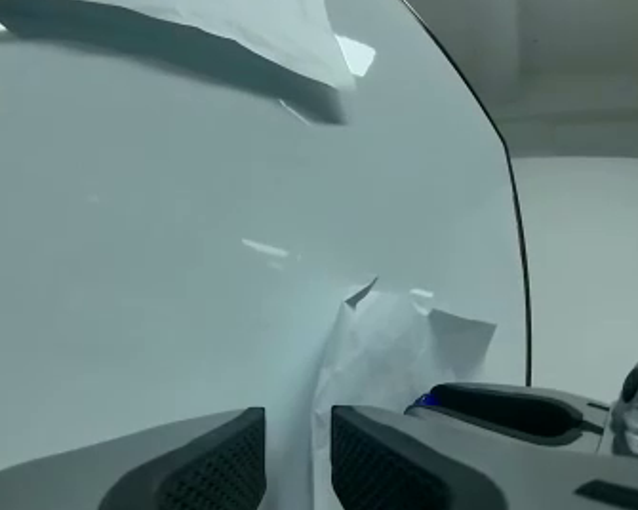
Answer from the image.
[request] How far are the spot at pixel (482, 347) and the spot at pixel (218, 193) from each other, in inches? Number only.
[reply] 9.3
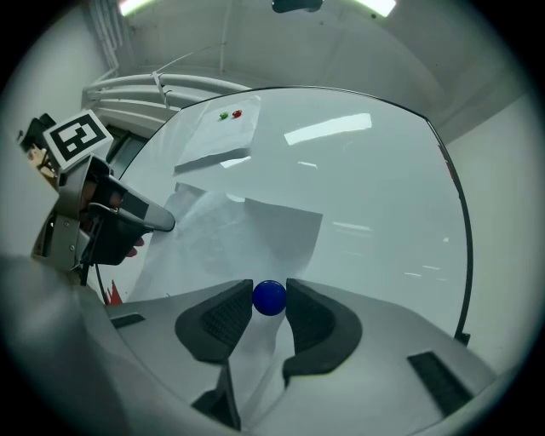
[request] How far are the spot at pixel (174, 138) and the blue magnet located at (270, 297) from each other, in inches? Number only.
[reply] 21.7
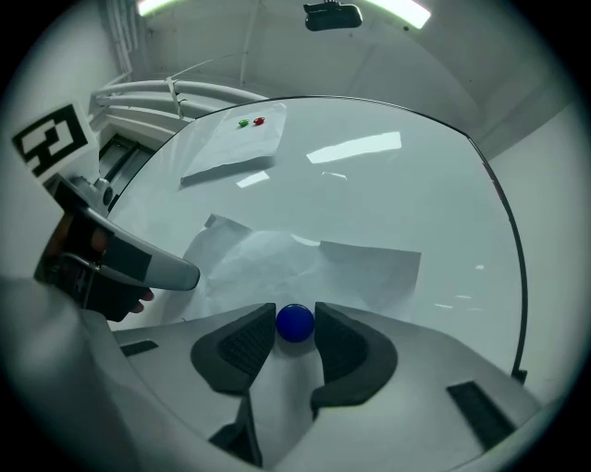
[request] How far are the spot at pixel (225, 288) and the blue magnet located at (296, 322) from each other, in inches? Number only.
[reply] 2.7
